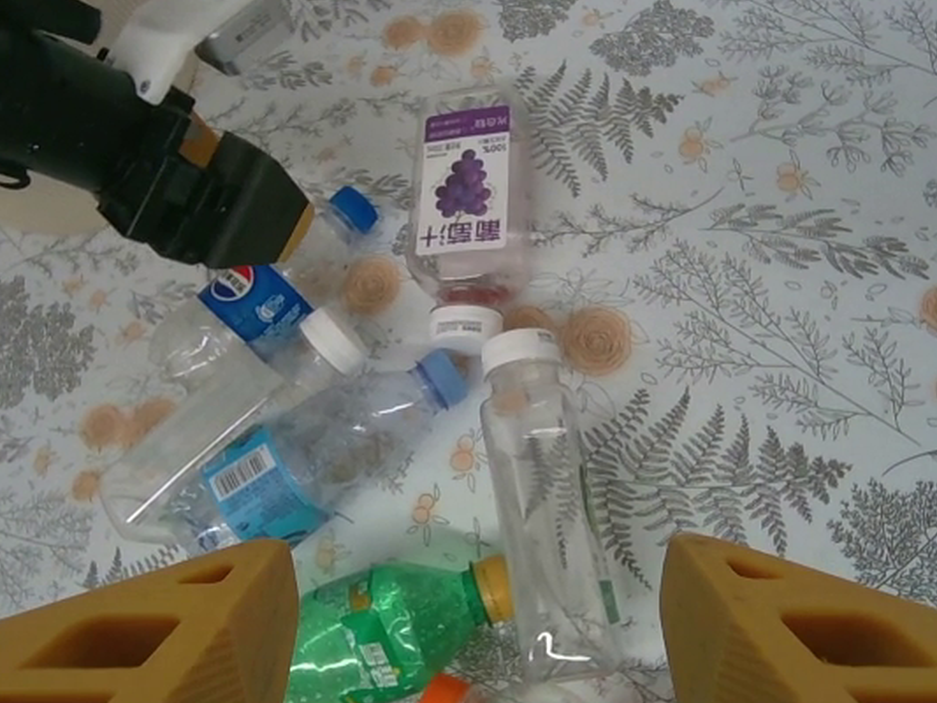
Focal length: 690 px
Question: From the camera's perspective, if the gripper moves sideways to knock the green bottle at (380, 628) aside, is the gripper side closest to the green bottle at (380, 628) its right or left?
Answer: left

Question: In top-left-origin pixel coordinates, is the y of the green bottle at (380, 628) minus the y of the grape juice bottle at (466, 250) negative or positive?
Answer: positive

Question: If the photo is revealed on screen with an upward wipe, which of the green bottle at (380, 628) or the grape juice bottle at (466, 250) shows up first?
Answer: the green bottle

